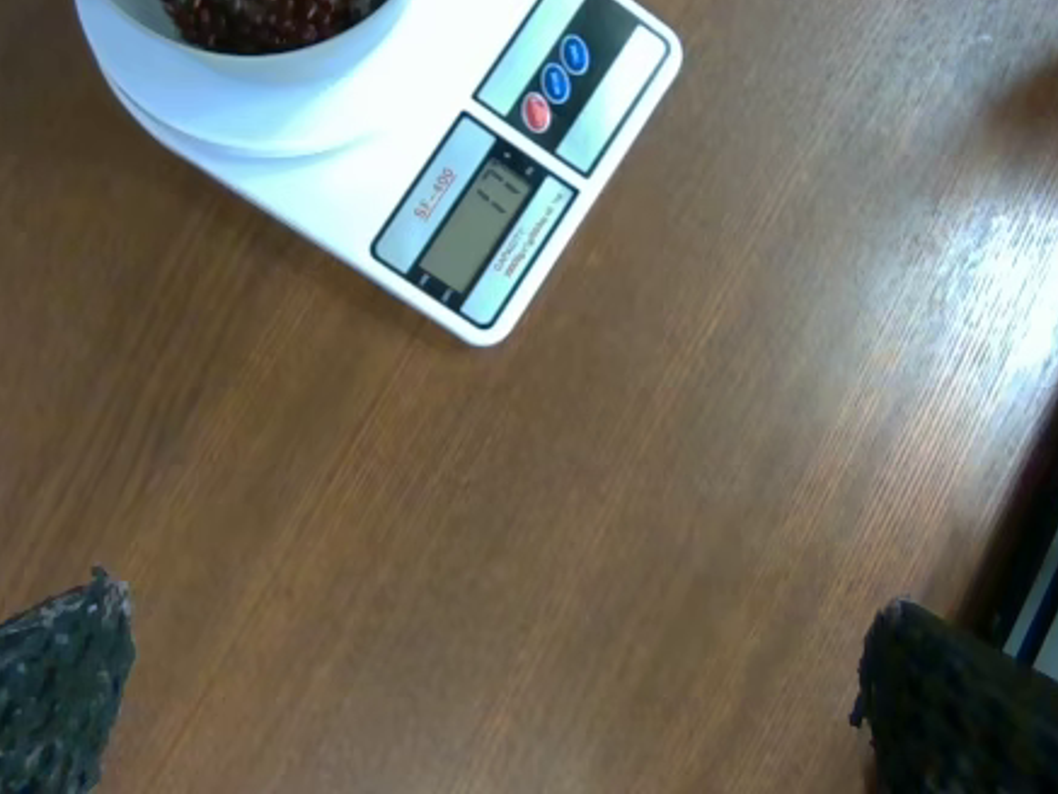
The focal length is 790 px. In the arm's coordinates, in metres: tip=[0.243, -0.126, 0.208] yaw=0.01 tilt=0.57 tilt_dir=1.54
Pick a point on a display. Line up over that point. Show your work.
Display: pixel (495, 199)
Where the gripper would land: (491, 506)
Gap right in the picture ~ 0.000 m
Gap up in the picture ~ 0.119 m
Picture right, in the arm's axes = (cos(yaw), sin(yaw)) = (cos(0.01), sin(0.01)) = (1.000, 0.010)
Picture up, in the arm's axes = (-sin(yaw), cos(yaw)) = (-0.010, 1.000)
Move = gap right * picture right + gap up * picture up = 0.000 * (1.000, 0.010) + 0.119 * (-0.010, 1.000) = (-0.001, 0.119) m
New position = tip + move = (0.243, -0.126) + (-0.001, 0.119) = (0.242, -0.007) m
Length of the move = sqrt((-0.001)**2 + 0.119**2) = 0.119 m
Lined up already (within 0.02 m)? 0.119 >= 0.02, so no
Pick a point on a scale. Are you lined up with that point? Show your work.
Scale: pixel (429, 156)
Where the gripper would land: (491, 506)
Gap right in the picture ~ -0.026 m
Gap up in the picture ~ 0.135 m
Picture right, in the arm's axes = (cos(yaw), sin(yaw)) = (cos(0.01), sin(0.01)) = (1.000, 0.010)
Picture up, in the arm's axes = (-sin(yaw), cos(yaw)) = (-0.010, 1.000)
Move = gap right * picture right + gap up * picture up = -0.026 * (1.000, 0.010) + 0.135 * (-0.010, 1.000) = (-0.027, 0.135) m
New position = tip + move = (0.243, -0.126) + (-0.027, 0.135) = (0.216, 0.009) m
Length of the move = sqrt((-0.027)**2 + 0.135**2) = 0.138 m
Lined up (within 0.02 m)? 0.138 >= 0.02, so no
